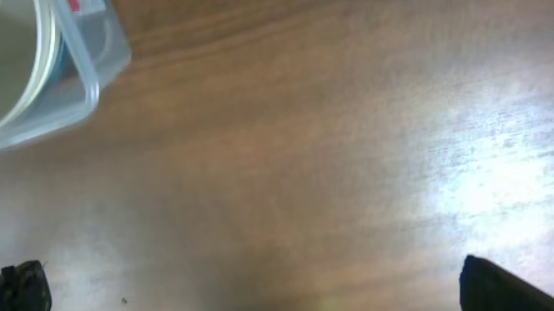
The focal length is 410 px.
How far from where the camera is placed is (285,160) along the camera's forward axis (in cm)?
34.1

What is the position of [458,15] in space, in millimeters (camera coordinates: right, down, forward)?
(128, -99, 292)

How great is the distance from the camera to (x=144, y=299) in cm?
40.9

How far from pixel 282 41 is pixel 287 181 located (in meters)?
0.118

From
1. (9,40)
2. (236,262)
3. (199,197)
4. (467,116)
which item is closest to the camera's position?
(9,40)

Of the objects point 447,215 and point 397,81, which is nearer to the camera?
point 397,81

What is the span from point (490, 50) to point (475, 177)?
0.105 meters

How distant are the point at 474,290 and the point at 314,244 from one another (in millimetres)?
289

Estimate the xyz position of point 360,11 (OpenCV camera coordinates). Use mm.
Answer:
(59, -103, 290)

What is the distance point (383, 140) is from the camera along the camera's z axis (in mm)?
334

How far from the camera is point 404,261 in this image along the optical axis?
1.266ft

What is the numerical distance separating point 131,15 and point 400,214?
0.902 feet

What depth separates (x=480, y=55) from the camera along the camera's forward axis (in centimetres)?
30.4

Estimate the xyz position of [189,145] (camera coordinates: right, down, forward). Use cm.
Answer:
(-7.4, -0.9, 33.5)

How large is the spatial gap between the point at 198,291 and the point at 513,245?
29.3 centimetres

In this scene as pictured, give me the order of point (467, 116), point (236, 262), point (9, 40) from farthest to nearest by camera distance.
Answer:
point (236, 262)
point (467, 116)
point (9, 40)

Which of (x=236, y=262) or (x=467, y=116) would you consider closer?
(x=467, y=116)

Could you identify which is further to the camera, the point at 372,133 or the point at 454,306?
the point at 454,306

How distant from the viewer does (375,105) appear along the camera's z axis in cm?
32.1

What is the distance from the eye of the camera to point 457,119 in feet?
1.067

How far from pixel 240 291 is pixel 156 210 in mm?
118

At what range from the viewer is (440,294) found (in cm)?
40.2

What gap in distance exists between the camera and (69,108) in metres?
0.223
